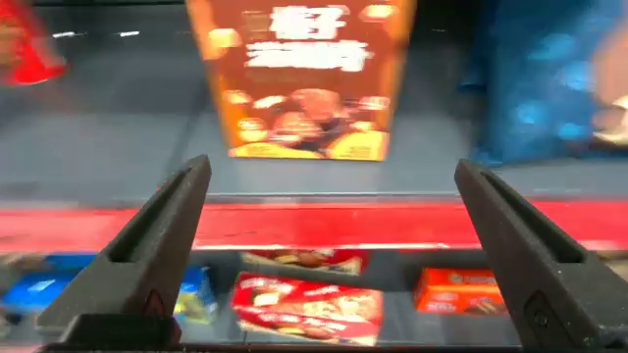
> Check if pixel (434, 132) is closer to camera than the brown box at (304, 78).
No
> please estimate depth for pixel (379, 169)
The camera is 28.4 cm from pixel (379, 169).
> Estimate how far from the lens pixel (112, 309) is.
Somewhere near 6.3 cm.
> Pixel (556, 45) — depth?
Looks like 22.6 cm.
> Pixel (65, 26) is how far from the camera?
Around 44.0 cm.
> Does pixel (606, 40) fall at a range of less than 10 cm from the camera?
No
